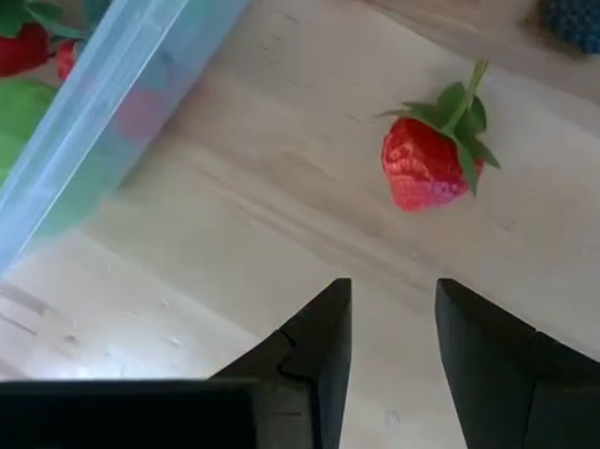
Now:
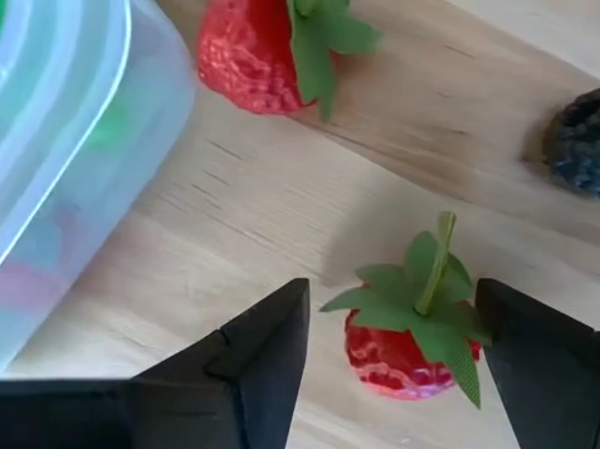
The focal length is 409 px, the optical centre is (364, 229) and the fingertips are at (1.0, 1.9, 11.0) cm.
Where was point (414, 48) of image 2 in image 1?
out of view
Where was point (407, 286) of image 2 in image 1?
[438, 115]
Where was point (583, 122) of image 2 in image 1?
out of view
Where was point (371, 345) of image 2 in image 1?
[406, 146]
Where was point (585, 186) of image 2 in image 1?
[568, 37]
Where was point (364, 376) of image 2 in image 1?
[395, 171]
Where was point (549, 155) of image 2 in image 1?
[542, 15]
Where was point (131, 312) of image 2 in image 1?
[208, 149]
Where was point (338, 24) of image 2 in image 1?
out of view
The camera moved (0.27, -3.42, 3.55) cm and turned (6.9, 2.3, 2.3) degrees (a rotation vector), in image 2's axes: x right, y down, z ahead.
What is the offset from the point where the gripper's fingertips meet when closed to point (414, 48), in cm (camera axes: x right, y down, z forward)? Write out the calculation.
In image 1: out of view, so can't triangulate
Depth ~ 10.3 cm
Right of the camera = (x - centre x) * depth / focal length = (414 - 364) * 10.3 / 409 = 1.3 cm
Down from the camera = (y - centre y) * depth / focal length = (48 - 229) * 10.3 / 409 = -4.6 cm
From the fingertips = (right, down, depth) - fingertips = (1.3, -4.6, 10.3) - (1.0, 1.9, 11.0) = (0.3, -6.5, -0.7) cm
Between the fingers? no
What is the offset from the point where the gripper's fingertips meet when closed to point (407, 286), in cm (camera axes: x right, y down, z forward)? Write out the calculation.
In image 1: (438, 115)
Lens distortion: small
With the camera's turn undone = (438, 115) rotated by (-6.9, -2.3, -2.3) degrees = (416, 165)
Disparity in y = 165 - 286 = -121 px
Pixels from centre = 165 - 229 = -64 px
Depth = (focal length * move down - pixels from centre * move ahead) / disparity = (409 * (-3.42) - (-64) * 3.55) / (-121) = (-1398.78 - (-227.2)) / (-121) = -1171.58 / (-121) = 9.7 cm
Right of the camera = (x - centre x) * depth / focal length = (407 - 364) * 9.7 / 409 = 1.0 cm
Down from the camera = (y - centre y) * depth / focal length = (286 - 229) * 9.7 / 409 = 1.4 cm
From the fingertips = (right, down, depth) - fingertips = (1.0, 1.4, 9.7) - (1.0, 1.9, 11.0) = (0.0, -0.5, -1.3) cm
Between the fingers? yes
